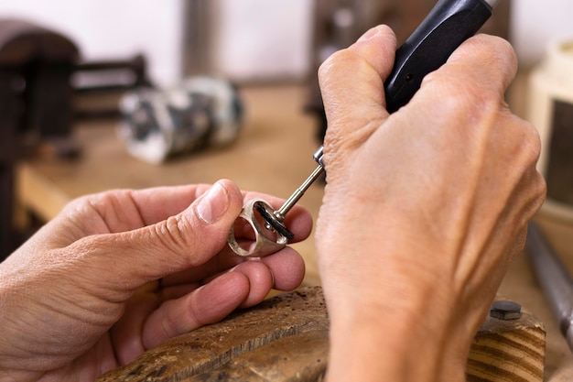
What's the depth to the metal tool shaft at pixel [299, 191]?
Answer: 404 millimetres
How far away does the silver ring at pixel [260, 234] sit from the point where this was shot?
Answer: 405 millimetres
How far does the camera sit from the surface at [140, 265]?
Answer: 397 millimetres
